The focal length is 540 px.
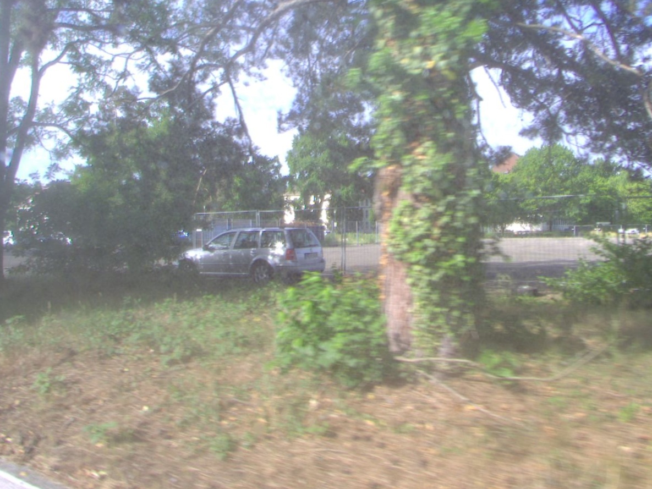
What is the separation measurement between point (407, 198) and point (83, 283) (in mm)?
9183

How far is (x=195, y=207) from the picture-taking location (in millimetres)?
11267

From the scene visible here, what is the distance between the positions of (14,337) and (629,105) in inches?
462

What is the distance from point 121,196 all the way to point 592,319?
867 cm

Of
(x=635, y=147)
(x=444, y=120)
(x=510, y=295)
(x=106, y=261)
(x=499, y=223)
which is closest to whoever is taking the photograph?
(x=444, y=120)

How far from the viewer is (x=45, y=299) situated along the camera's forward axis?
10.5 m

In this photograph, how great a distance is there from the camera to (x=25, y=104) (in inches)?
477

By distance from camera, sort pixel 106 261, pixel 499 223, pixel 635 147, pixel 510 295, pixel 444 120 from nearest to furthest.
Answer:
pixel 444 120, pixel 499 223, pixel 510 295, pixel 106 261, pixel 635 147

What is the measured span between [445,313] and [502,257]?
0.59 metres

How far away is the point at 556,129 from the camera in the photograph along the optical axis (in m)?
12.1

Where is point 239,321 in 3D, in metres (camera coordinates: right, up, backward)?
(-1.04, -0.89, -6.56)

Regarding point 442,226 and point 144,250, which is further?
point 144,250

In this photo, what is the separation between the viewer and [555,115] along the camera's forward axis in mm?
11938

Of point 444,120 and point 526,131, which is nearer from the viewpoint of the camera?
point 444,120

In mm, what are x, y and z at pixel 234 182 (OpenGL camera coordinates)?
(-2074, 1359, -12310)

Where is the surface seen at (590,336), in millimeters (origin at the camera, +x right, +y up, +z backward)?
(2797, -937, -5652)

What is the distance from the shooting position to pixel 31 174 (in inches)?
395

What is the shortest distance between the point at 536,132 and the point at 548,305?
463cm

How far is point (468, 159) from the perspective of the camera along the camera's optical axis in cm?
392

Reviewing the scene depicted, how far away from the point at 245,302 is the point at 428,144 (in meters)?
5.11

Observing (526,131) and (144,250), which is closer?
(144,250)

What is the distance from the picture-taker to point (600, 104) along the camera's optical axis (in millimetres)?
11715

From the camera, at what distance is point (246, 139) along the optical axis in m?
11.3
